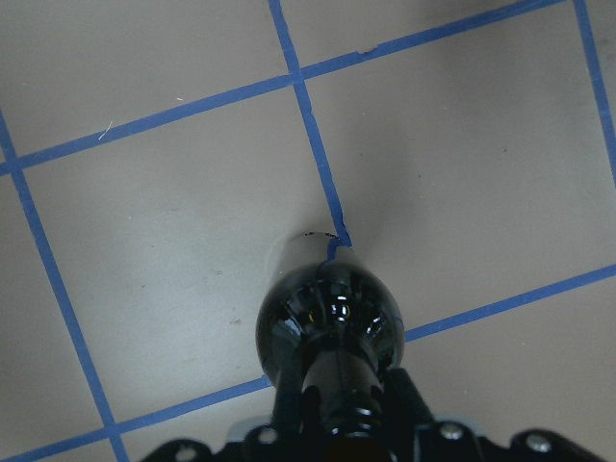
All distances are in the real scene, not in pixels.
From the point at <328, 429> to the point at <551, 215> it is 33.9 cm.
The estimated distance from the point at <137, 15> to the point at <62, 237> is 19.0 cm.
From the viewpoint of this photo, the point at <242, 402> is 39.0 cm away.
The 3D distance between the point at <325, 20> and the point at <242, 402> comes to 33.1 cm.
